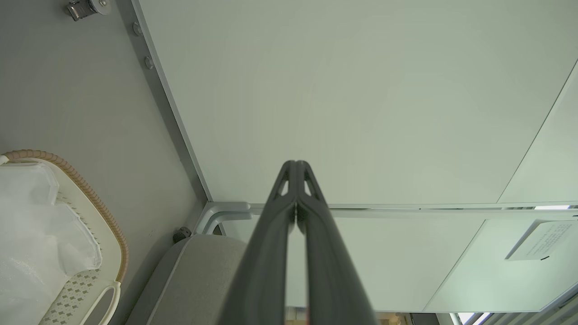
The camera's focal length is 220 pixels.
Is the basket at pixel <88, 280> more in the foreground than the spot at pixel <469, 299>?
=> Yes.
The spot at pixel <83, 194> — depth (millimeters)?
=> 348
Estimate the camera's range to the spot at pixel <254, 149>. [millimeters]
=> 768
